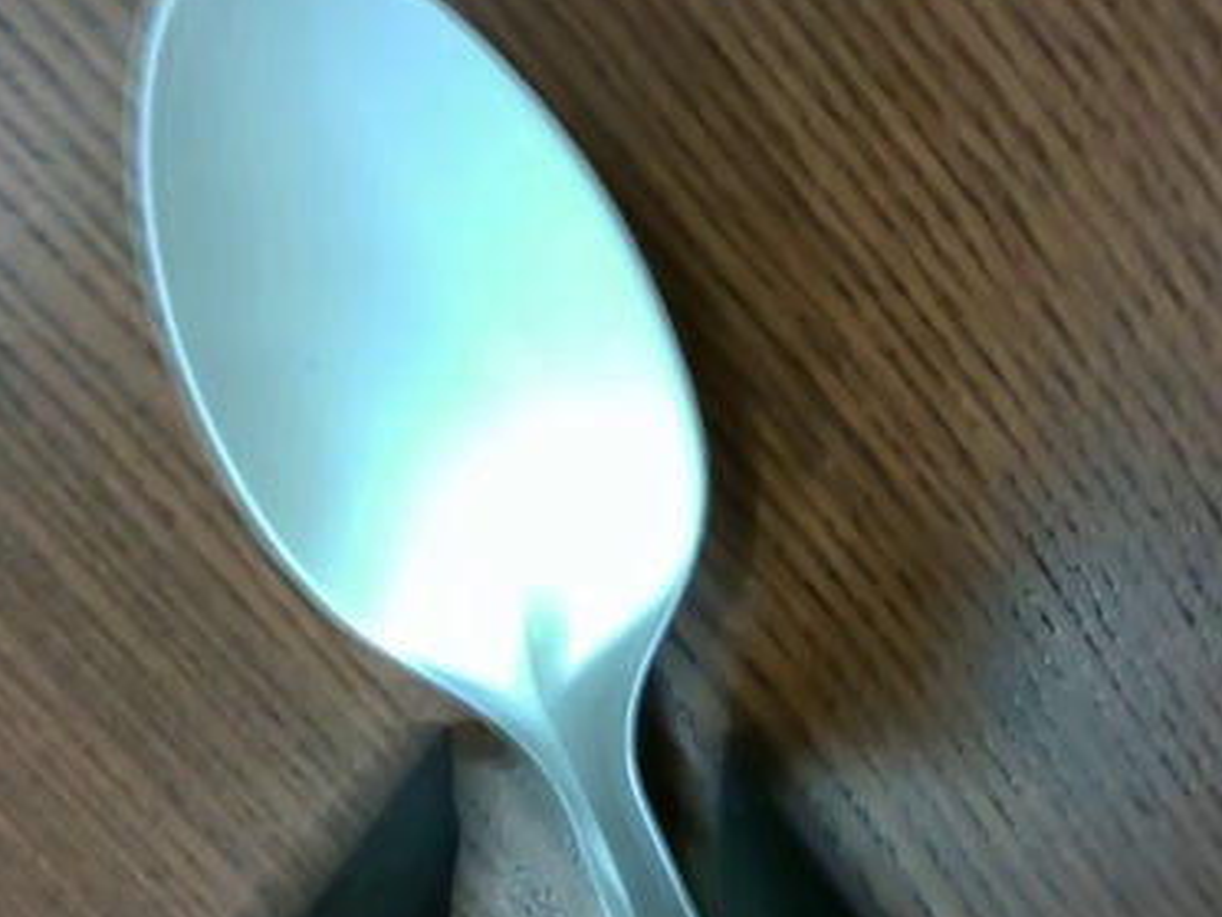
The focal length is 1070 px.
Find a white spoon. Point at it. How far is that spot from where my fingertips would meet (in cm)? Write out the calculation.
Where the fingertips would meet: at (582, 775), depth ≈ 9.5 cm
White spoon: at (431, 369), depth ≈ 8.5 cm
Forward = object depth - fingertip depth = 8.5 - 9.5 = -1.0 cm
Right of the fingertips ≈ -1.2 cm
Down from the fingertips ≈ -3.6 cm
Total distance = √(forward² + right² + down²) = √((-1.0)² + (-1.2)² + (-3.6)²) = 3.9 cm
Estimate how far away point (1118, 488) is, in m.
0.087
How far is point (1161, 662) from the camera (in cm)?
9.1
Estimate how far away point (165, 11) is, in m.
0.083
